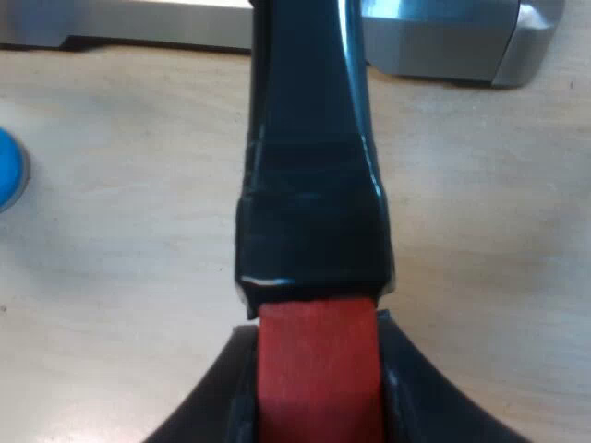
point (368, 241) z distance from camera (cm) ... 9.1
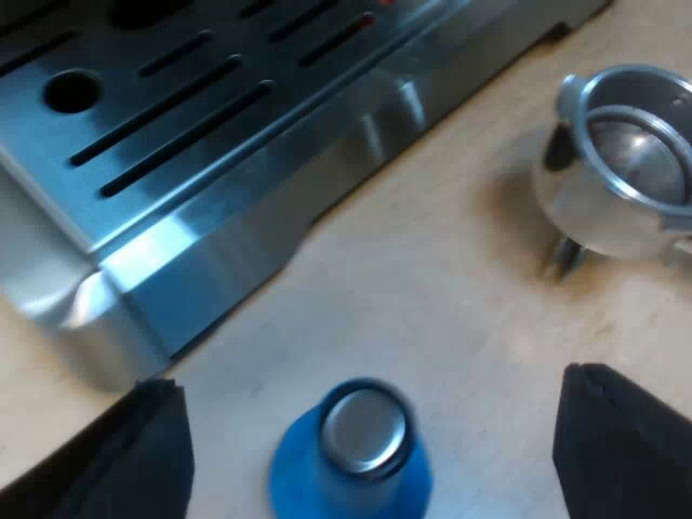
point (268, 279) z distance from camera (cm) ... 24.7
